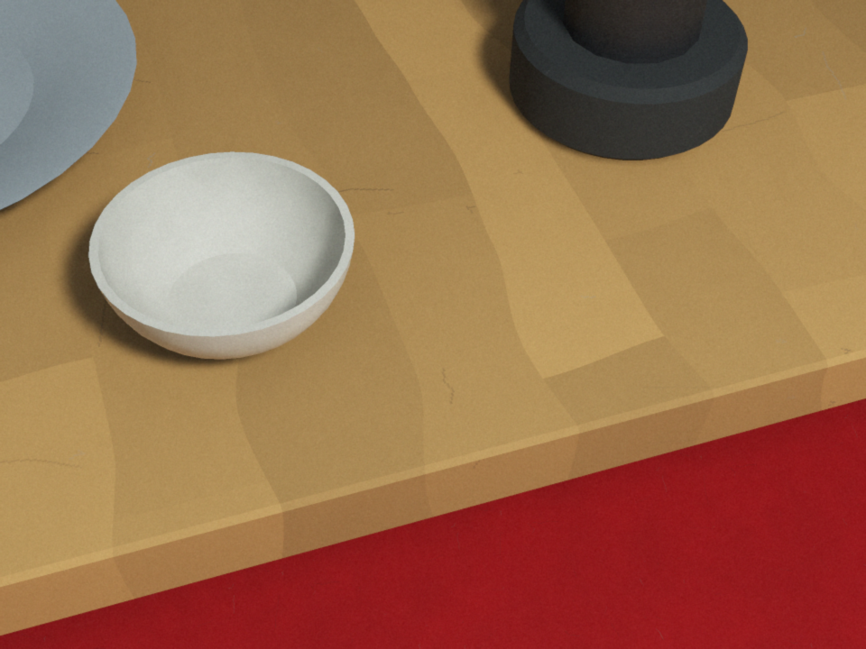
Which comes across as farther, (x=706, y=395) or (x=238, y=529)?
(x=706, y=395)

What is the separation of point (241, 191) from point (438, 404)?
10.8cm

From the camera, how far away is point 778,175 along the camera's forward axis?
1.558 ft

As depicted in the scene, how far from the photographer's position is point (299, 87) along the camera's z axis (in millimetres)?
506

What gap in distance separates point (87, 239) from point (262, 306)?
3.02 inches

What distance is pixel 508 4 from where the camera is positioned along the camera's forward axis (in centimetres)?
55.0

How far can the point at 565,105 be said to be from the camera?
1.526 feet

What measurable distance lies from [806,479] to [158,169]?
89.7 centimetres

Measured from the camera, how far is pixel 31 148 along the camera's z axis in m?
0.460

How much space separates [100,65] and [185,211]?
0.333ft

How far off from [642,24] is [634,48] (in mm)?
11

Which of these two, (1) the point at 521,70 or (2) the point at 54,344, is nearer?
(2) the point at 54,344

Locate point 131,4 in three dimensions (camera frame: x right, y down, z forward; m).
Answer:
(-0.136, -0.144, 0.544)

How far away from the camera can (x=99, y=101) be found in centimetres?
47.4

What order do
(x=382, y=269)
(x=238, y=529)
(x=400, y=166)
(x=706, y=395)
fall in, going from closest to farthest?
(x=238, y=529)
(x=706, y=395)
(x=382, y=269)
(x=400, y=166)

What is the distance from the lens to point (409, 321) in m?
0.420

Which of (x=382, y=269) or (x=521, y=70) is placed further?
(x=521, y=70)

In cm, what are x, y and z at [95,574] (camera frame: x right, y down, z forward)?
(-10.1, 7.5, 36.1)

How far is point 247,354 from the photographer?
387mm

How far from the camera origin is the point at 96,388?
397 mm

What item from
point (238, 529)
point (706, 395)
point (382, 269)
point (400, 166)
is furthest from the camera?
point (400, 166)

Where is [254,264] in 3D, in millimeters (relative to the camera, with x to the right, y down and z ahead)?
(-63, -21, 431)

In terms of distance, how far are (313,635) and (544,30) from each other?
704mm
